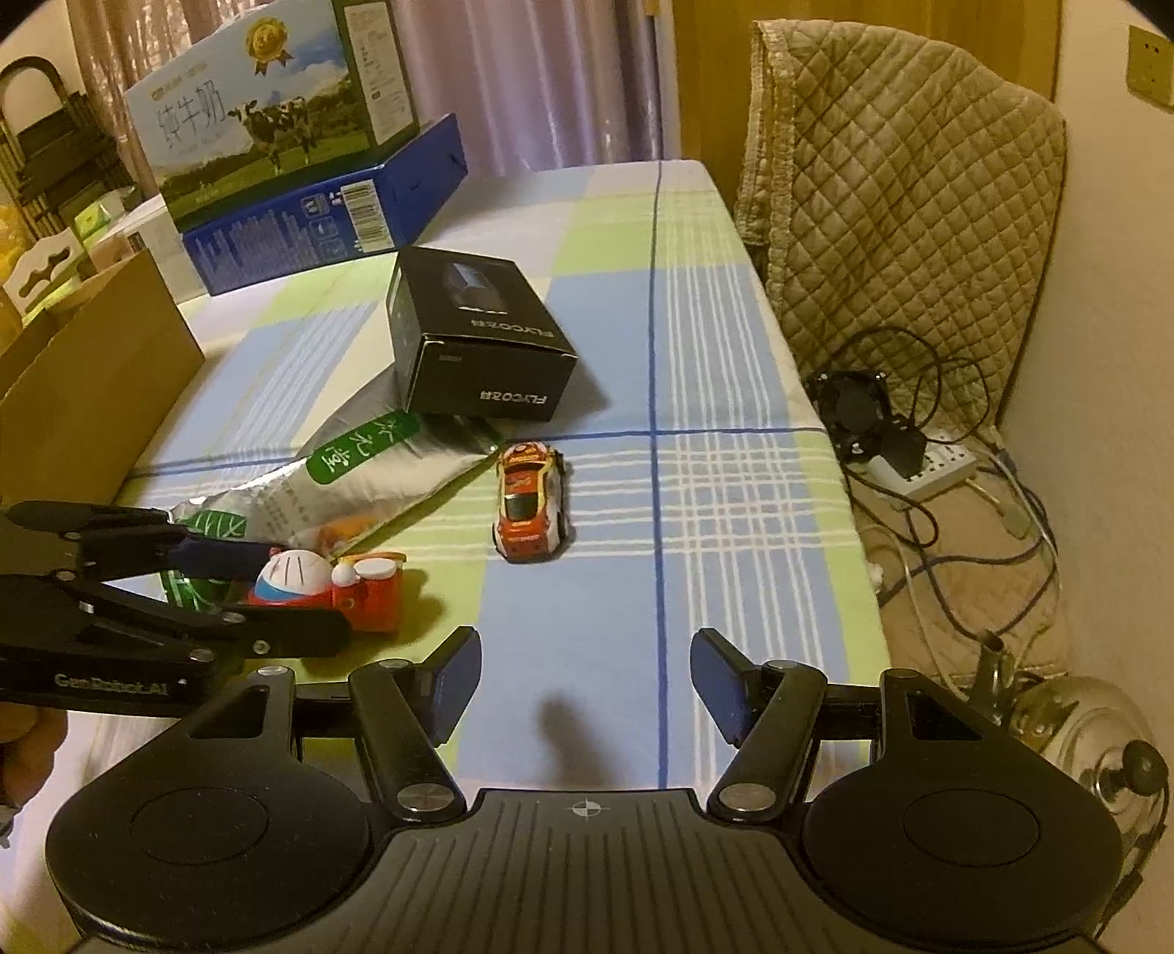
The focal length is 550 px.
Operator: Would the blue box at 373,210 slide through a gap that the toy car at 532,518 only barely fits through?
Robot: no
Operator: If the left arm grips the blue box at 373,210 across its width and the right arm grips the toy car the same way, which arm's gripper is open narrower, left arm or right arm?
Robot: right arm
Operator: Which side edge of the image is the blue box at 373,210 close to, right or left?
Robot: left
